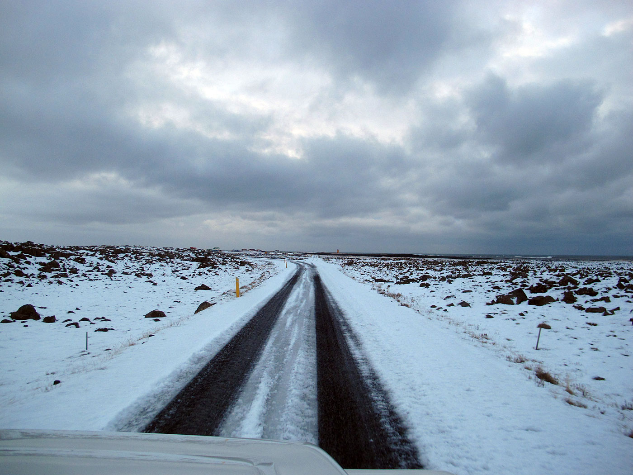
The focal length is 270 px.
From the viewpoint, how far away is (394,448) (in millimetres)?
3361

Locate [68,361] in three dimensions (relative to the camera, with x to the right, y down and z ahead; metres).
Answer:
(-5.97, 2.98, 6.40)

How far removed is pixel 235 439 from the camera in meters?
2.40

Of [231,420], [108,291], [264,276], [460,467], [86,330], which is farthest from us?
[264,276]

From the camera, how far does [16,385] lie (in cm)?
515

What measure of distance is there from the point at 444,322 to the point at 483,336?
1.84 metres

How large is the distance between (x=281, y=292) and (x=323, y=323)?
7.54 m

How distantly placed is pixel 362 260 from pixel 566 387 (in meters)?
67.5

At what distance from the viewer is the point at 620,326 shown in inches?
352

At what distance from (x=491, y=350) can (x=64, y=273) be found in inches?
914

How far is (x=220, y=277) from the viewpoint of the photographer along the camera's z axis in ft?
84.4

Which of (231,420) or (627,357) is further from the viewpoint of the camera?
(627,357)

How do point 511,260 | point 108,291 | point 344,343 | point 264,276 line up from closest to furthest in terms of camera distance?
point 344,343 < point 108,291 < point 264,276 < point 511,260

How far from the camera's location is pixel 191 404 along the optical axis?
4.29 metres

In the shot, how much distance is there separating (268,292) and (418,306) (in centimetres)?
857

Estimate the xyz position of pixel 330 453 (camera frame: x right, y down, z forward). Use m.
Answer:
(0.18, 2.65, 3.28)

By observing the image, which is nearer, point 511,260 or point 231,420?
point 231,420

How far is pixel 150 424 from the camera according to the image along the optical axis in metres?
3.73

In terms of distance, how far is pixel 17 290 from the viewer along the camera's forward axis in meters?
12.8

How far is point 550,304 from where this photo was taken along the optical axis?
12.2m

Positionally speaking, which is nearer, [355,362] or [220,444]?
[220,444]

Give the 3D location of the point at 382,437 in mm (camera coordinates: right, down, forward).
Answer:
(891, 2685, 3584)

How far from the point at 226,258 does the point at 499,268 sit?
4031 centimetres
